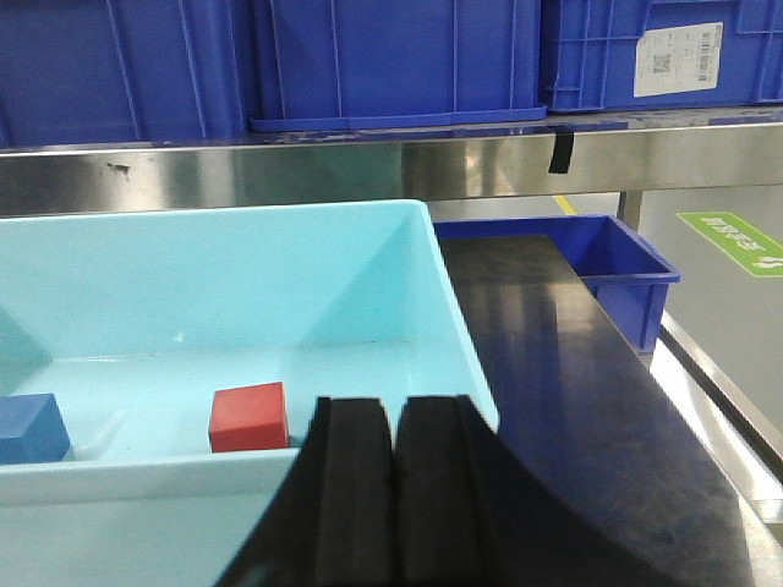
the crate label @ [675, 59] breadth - 10.1 cm
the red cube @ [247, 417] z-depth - 29.2 cm
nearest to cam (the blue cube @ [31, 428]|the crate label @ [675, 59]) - The blue cube
